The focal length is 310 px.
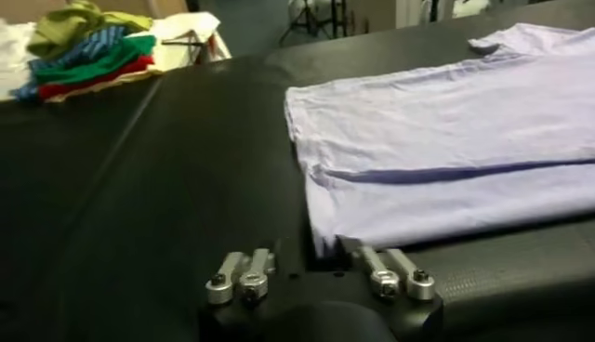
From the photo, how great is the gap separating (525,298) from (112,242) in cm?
34.7

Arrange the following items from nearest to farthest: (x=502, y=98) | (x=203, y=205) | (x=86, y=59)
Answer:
(x=203, y=205)
(x=502, y=98)
(x=86, y=59)

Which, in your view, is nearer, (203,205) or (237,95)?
(203,205)

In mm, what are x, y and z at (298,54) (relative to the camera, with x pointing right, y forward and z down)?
(2, 608, -234)

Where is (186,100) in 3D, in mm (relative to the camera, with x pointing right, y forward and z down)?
(-190, 518, -121)

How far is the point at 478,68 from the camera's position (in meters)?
0.43

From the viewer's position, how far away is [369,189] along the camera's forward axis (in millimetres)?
287

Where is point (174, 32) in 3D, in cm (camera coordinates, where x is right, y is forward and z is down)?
(-36.5, 89.4, -41.2)

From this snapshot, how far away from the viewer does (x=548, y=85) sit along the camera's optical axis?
377 millimetres

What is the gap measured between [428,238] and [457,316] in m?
0.07

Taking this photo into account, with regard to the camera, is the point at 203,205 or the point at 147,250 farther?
the point at 203,205

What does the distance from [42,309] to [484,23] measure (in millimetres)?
797

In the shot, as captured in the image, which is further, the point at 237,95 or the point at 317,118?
the point at 237,95

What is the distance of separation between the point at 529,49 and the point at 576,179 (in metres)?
0.30

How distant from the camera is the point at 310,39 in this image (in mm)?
3192

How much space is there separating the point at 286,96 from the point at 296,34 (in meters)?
3.23

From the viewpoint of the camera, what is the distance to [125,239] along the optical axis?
29.4cm

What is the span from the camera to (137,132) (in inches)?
17.95

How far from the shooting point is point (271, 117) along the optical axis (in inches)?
17.11

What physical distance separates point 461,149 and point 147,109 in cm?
47.7

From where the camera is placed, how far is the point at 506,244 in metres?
0.23

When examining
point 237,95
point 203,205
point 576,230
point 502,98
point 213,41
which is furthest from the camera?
point 213,41

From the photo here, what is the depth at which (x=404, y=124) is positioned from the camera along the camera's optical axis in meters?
0.35
